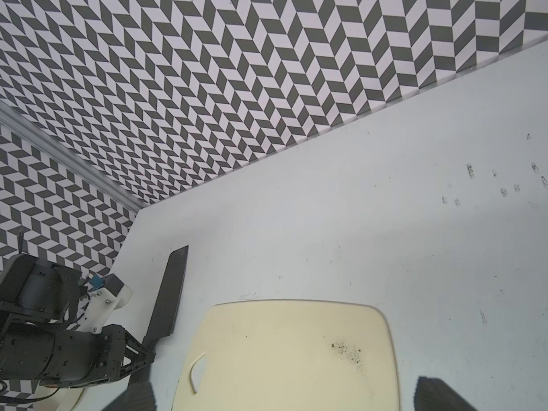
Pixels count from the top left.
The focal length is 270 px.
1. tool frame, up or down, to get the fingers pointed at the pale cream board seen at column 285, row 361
down
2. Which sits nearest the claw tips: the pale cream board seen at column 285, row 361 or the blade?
pale cream board
